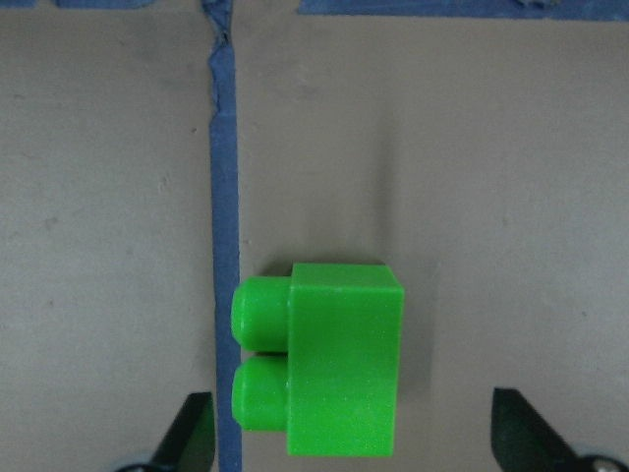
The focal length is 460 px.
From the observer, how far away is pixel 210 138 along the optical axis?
170 mm

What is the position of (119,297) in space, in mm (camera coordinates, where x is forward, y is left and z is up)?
(182, 79, -24)

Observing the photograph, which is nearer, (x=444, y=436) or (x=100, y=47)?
(x=100, y=47)

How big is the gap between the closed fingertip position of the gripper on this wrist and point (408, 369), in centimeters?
4.1

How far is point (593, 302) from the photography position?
0.19m

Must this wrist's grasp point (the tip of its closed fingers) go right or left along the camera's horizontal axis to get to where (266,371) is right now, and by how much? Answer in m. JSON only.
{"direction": "left", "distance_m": 0.030}

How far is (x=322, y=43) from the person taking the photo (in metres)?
0.16

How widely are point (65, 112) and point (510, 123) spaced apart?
0.17 m

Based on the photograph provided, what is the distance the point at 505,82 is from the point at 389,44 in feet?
0.15

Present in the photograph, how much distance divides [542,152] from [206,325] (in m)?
0.15

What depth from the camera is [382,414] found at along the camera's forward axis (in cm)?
15.6

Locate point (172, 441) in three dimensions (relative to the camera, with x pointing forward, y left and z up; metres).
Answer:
(0.116, 0.037, -0.052)

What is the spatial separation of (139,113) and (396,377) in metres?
0.13

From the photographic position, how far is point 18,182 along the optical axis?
172 millimetres

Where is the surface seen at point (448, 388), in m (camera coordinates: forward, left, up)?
(0.193, -0.056, -0.065)

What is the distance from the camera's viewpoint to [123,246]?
7.01 inches

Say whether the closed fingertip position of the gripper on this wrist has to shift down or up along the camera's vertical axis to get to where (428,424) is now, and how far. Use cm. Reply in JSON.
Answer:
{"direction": "down", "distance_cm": 2.3}

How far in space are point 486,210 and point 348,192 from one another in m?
0.05

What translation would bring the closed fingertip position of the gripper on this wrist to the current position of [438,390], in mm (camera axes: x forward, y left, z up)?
(33, -40, -8)

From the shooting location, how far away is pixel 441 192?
0.18 meters

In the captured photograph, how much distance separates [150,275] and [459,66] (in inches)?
5.57

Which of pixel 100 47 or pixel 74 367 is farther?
pixel 74 367

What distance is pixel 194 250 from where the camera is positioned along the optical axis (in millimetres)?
179

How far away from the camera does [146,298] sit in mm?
183
